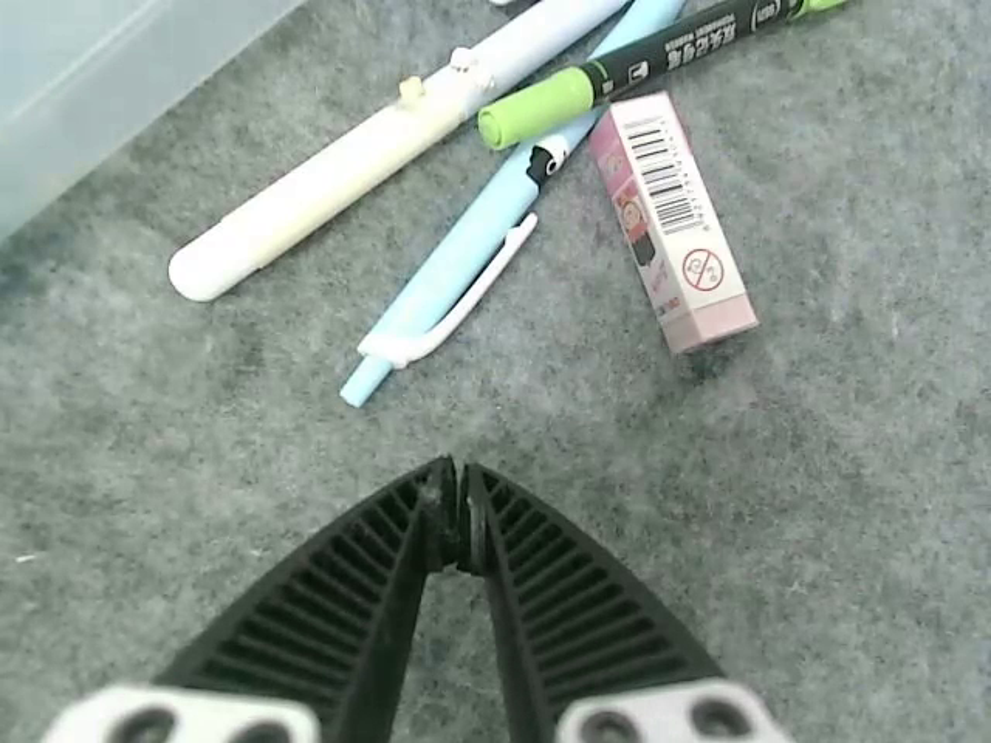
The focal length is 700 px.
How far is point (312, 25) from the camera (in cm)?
16.1
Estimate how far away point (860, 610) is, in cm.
16.6
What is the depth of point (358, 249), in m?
0.155
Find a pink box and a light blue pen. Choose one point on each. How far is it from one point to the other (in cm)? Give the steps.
Pink box: at (641, 150), depth ≈ 16.1 cm
Light blue pen: at (435, 290), depth ≈ 15.3 cm
Offset across the image ≈ 5.7 cm
Depth offset = 16.1 - 15.3 = 0.8 cm
Distance = sqrt(offset across the image^2 + depth offset^2) = sqrt(5.7^2 + 0.8^2) = 5.8 cm
